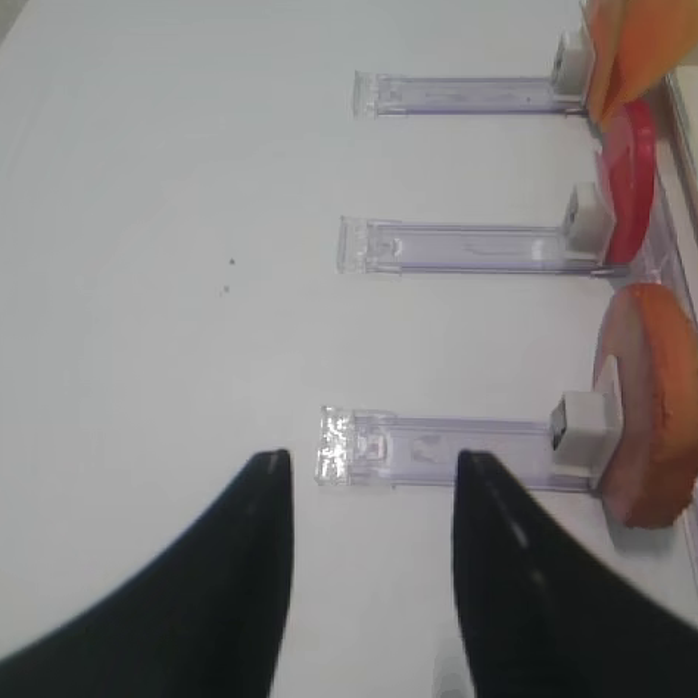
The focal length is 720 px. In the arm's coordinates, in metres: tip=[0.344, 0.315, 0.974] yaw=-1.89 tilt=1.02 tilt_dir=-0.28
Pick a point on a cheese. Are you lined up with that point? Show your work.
Cheese: at (639, 36)
Where the gripper would land, going straight down: (408, 692)
Gap right in the picture ≈ 0.153 m
Gap up in the picture ≈ 0.333 m
Picture right, in the arm's axes = (cos(yaw), sin(yaw)) = (cos(-1.89), sin(-1.89)) = (-0.314, -0.949)
Picture up, in the arm's axes = (-sin(yaw), cos(yaw)) = (0.949, -0.314)
Move = gap right × picture right + gap up × picture up = 0.153 × (-0.314, -0.949) + 0.333 × (0.949, -0.314) = (0.268, -0.250) m
New position = tip + move = (0.344, 0.315) + (0.268, -0.250) = (0.612, 0.065) m
Length of the move = √(0.268² + (-0.250)²) = 0.367 m
Lined up (within 0.02 m)? 0.367 ≥ 0.02, so no
